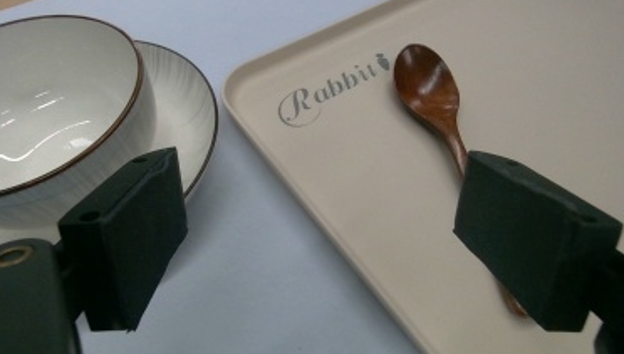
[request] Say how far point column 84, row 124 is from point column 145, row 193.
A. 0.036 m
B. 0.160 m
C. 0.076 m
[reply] B. 0.160 m
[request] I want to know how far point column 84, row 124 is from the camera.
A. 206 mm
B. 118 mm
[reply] A. 206 mm
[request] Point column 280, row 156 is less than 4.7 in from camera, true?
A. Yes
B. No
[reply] B. No
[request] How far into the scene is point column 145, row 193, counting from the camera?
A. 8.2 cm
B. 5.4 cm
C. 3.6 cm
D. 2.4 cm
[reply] A. 8.2 cm
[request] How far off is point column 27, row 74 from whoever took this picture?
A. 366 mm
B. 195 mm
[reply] B. 195 mm
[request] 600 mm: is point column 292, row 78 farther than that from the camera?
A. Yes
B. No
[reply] B. No
